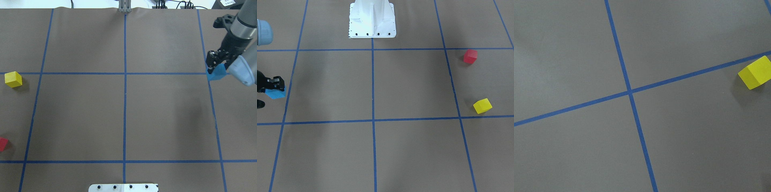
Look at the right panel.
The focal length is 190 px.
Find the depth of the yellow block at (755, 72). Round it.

40 centimeters

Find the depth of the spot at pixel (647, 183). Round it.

43 centimeters

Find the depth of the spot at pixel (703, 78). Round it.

46 centimeters

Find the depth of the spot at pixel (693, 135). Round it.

43 centimeters

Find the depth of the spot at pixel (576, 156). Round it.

45 centimeters

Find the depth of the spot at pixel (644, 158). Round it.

44 centimeters

